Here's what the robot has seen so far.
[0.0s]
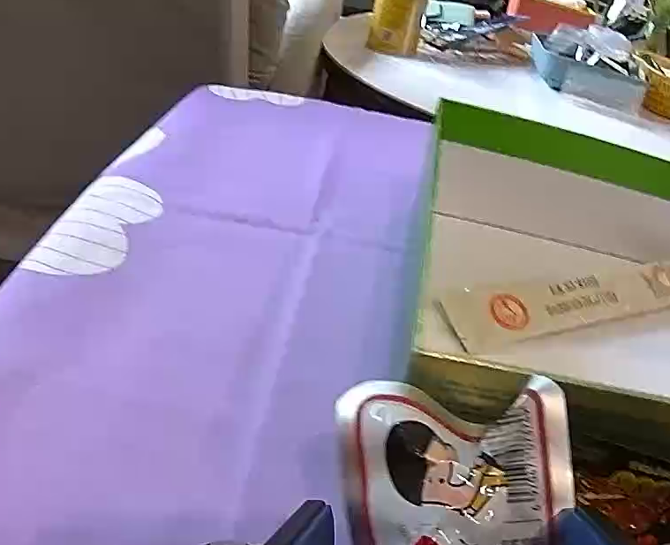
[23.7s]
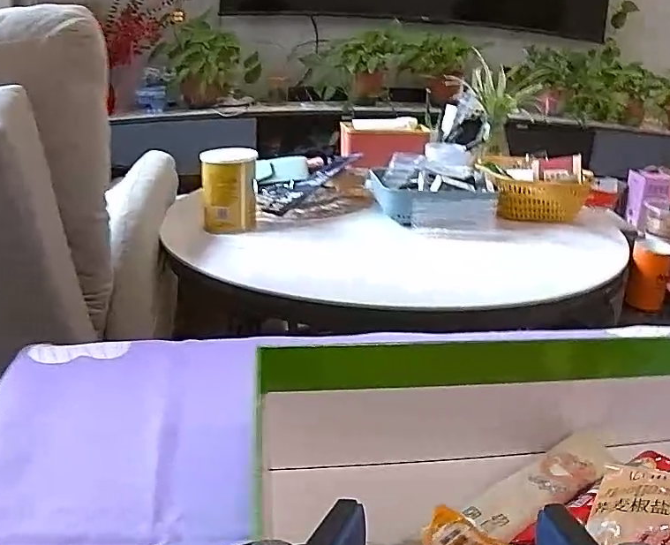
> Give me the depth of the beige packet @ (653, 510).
about 21.3cm
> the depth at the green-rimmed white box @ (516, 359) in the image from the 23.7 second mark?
about 29.7cm
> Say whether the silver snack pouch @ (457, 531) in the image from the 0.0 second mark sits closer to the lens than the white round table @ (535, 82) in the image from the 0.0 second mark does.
yes
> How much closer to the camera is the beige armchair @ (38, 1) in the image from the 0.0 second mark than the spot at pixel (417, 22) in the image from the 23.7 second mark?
188.6cm
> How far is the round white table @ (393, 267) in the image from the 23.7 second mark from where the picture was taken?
about 84.1cm
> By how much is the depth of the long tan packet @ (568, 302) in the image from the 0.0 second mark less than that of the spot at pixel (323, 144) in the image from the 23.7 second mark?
210.9cm
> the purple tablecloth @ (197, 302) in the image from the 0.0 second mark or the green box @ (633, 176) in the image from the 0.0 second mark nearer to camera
the purple tablecloth
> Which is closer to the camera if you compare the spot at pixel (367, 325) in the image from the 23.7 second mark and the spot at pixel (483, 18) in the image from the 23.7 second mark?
the spot at pixel (367, 325) in the image from the 23.7 second mark
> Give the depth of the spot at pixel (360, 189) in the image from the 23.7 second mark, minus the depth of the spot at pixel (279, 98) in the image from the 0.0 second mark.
64.8cm
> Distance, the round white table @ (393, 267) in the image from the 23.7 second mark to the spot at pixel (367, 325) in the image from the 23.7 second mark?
about 13.0cm
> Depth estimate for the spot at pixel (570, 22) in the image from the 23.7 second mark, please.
about 250.7cm
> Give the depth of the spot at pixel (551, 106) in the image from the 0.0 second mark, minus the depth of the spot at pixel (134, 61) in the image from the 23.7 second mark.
-139.9cm
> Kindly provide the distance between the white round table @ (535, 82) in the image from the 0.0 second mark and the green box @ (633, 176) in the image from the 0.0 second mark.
about 73.3cm
